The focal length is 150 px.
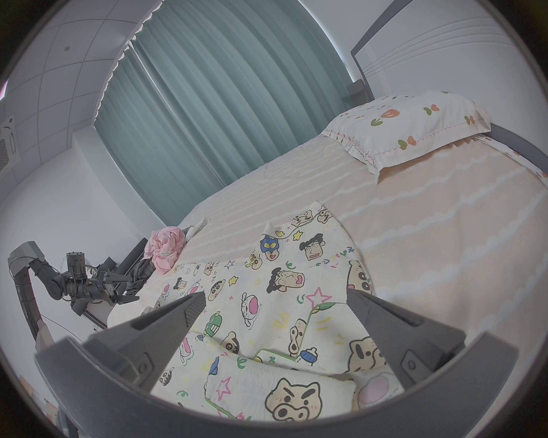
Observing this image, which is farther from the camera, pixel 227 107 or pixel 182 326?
pixel 227 107

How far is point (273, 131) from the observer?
128.7 centimetres

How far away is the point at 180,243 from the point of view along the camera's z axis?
0.66m

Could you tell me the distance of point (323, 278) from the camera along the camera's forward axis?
163mm

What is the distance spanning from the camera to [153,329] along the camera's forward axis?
1.61 inches

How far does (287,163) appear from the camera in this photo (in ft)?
2.64

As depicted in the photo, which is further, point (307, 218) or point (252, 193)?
point (252, 193)

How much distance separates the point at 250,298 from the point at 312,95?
1536 millimetres

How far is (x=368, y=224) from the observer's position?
0.689 ft

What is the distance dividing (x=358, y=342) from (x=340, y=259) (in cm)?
9.5

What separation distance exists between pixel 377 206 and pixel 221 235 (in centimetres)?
45.9

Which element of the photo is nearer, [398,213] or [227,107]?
[398,213]

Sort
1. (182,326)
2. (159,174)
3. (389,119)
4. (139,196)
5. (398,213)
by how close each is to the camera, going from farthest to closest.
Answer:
(139,196) > (159,174) > (389,119) > (398,213) > (182,326)

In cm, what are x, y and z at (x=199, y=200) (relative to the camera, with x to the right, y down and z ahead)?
(-99.2, -24.7, 188.2)

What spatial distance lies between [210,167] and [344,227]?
1.70 meters

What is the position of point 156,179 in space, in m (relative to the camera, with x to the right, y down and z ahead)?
(-1.676, -0.563, 1.770)

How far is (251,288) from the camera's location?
9.55 inches

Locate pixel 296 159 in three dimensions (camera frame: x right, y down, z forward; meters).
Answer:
(0.119, -0.312, 0.751)

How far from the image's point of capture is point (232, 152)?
4.786 feet

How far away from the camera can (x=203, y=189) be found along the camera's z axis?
5.831 ft

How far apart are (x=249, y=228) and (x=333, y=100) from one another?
4.640 ft

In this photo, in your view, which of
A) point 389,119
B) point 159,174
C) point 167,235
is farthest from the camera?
point 159,174

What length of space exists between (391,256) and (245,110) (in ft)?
5.04
